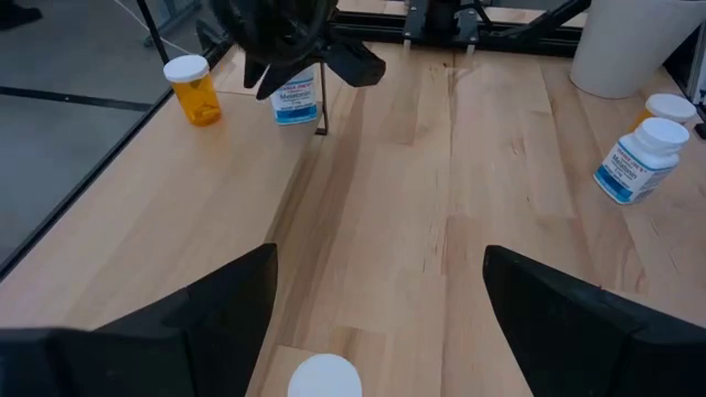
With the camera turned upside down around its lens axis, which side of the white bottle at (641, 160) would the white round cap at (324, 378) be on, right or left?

Right.

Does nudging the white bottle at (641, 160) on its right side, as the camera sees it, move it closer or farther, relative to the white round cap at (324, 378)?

Closer.

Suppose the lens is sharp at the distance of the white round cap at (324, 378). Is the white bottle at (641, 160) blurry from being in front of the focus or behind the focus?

Behind the focus.

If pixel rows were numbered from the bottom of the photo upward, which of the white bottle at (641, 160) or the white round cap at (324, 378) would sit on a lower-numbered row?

The white round cap.

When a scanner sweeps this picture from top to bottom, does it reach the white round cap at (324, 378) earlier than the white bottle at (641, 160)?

No.

